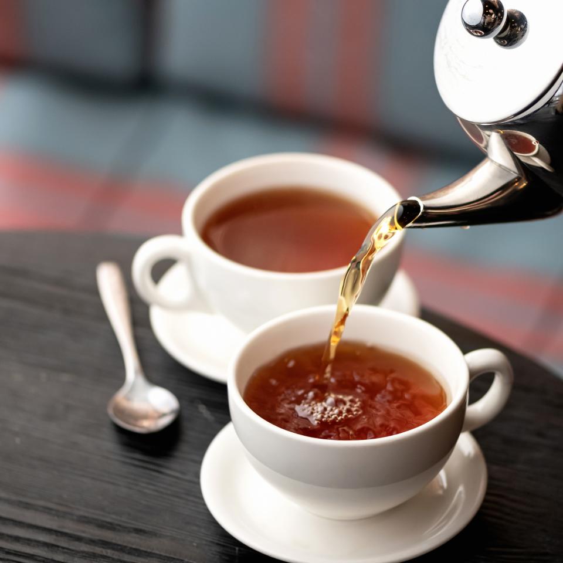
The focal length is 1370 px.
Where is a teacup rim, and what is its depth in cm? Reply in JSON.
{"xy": [345, 443], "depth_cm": 54.1}
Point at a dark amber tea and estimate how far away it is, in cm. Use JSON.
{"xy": [344, 393], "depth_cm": 59.1}
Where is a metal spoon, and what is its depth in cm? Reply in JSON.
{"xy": [136, 387], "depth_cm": 67.2}
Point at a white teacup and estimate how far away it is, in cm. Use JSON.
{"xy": [377, 457], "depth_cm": 54.5}
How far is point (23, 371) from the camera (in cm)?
68.8
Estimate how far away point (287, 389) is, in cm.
59.5
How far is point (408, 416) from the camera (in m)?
0.578
